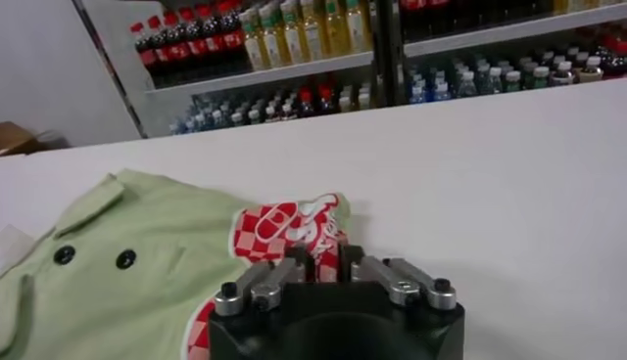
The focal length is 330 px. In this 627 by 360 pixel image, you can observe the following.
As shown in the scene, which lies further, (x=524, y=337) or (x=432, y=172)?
(x=432, y=172)

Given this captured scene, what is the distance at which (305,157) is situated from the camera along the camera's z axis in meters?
0.372

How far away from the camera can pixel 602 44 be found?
40.49 inches

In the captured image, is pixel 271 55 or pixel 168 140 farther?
pixel 271 55

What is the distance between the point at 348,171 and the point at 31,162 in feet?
1.847

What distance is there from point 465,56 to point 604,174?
1.136 m

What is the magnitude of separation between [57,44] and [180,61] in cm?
135.0

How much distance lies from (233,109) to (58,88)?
1.544 meters

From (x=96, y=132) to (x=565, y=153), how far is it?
2.694 m

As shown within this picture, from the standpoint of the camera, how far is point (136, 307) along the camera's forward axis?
0.242 meters

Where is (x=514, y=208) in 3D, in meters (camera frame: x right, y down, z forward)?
(0.149, 0.019, 0.243)

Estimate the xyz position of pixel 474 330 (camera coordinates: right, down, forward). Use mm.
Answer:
(87, 80, 177)

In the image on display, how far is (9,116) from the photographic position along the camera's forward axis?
2.329 m

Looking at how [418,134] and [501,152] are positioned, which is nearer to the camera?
[501,152]

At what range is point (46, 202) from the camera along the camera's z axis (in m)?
0.421

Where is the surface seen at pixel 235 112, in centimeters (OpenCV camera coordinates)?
(-35.6, -31.0, 141.6)

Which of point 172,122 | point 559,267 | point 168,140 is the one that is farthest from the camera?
point 172,122

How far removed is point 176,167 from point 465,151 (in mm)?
347

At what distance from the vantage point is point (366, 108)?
118.0 centimetres

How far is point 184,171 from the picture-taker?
0.408 metres

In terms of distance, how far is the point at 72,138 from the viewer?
234.9cm

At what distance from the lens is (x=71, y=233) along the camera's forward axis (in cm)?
32.5

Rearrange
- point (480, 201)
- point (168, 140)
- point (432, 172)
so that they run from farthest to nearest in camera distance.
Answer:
point (168, 140) → point (432, 172) → point (480, 201)
